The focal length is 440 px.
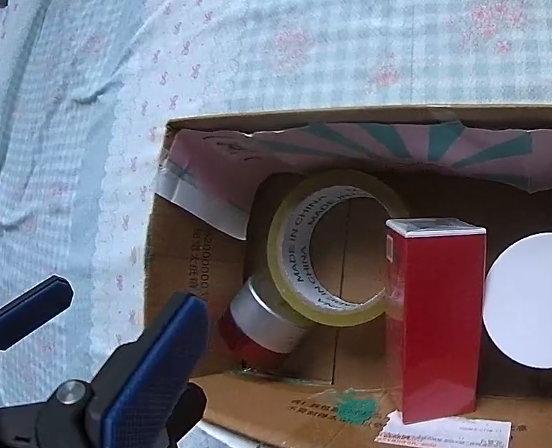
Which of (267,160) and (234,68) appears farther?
(234,68)

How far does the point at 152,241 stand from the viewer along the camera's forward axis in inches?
10.44

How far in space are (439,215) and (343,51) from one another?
0.491ft

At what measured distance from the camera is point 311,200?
27.5 cm

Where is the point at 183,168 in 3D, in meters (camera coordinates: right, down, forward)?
(-0.060, -0.034, 0.277)

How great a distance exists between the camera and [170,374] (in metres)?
0.100

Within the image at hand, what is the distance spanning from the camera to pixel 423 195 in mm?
263

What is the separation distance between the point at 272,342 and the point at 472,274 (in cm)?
13.2

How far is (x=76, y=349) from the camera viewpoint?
1.529 feet

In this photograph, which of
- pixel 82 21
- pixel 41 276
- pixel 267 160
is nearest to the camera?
pixel 267 160

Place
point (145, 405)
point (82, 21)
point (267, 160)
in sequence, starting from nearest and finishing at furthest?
1. point (145, 405)
2. point (267, 160)
3. point (82, 21)

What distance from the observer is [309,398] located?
0.829ft

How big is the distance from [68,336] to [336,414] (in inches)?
15.00

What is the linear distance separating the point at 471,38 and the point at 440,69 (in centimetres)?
3.3

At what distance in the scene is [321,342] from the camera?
0.974 feet

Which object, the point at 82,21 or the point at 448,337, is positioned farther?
the point at 82,21

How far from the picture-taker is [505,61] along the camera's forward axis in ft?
0.803

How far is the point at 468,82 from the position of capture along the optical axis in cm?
25.9

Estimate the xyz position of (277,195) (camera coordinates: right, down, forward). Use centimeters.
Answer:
(0.1, -2.0, 32.2)

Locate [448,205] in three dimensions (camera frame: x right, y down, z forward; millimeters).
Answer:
(106, -11, 255)

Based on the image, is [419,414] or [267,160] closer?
[419,414]

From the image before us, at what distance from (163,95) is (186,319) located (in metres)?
0.363

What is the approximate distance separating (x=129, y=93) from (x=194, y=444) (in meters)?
0.362
